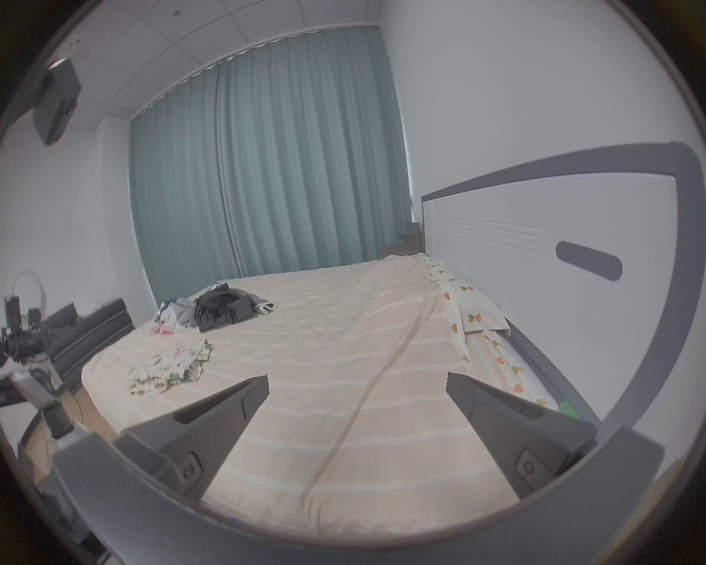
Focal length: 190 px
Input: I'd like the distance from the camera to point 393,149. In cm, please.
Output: Estimated at 148.6 cm.
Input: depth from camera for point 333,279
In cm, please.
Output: Around 118.6 cm.
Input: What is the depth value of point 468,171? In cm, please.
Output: 60.3 cm, roughly.
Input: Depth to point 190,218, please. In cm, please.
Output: Close to 159.2 cm.
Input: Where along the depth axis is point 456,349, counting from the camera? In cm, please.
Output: Approximately 42.1 cm.
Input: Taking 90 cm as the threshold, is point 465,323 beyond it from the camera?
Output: no
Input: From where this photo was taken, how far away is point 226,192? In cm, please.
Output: It's about 152.3 cm away.
